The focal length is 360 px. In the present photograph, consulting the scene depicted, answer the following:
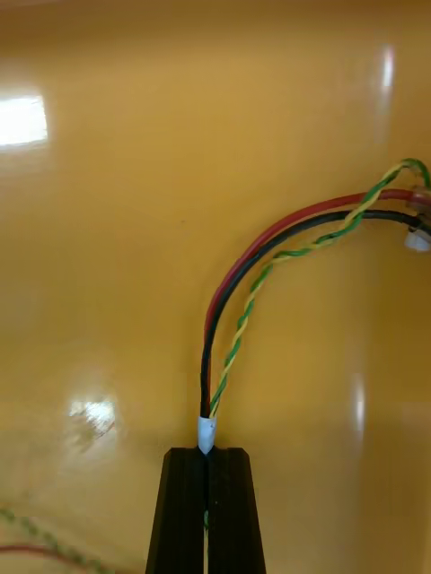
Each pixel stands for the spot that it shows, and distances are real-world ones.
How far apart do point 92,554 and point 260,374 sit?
92mm

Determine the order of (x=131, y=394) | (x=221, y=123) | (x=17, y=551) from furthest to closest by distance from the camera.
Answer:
1. (x=17, y=551)
2. (x=131, y=394)
3. (x=221, y=123)

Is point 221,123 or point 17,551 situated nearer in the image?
point 221,123

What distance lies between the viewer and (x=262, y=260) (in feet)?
0.289

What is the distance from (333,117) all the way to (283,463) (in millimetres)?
96

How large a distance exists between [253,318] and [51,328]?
0.179 feet

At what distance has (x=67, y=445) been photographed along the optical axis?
0.355 feet

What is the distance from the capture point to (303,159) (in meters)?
0.080

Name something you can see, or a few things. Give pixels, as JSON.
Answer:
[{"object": "cable", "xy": [207, 349]}]

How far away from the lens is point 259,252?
3.44 inches

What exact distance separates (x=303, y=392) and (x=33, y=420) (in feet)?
0.262

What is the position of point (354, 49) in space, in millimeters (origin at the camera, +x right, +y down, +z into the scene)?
(31, -50, 73)

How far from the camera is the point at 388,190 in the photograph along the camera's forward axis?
3.23 inches

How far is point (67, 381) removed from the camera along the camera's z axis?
101 millimetres

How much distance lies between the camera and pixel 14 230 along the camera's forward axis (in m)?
0.088

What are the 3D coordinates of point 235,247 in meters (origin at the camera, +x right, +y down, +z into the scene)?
(0.007, -0.010, 0.087)

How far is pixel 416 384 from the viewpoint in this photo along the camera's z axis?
0.318 feet

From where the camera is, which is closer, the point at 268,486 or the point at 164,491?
the point at 164,491
